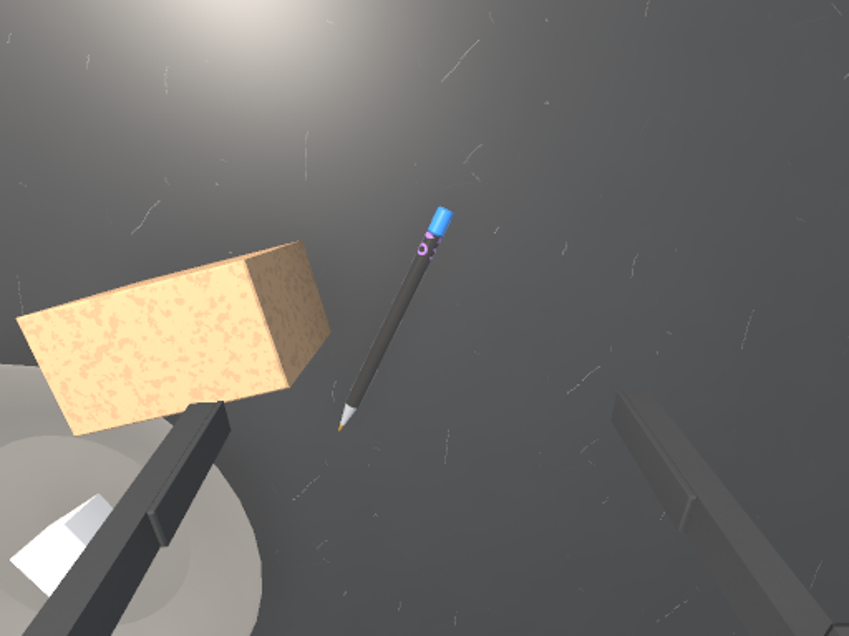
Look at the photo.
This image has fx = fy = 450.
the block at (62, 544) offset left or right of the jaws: left by 8 in
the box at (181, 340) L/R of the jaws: left
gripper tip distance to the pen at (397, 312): 5 in
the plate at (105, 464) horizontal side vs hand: left
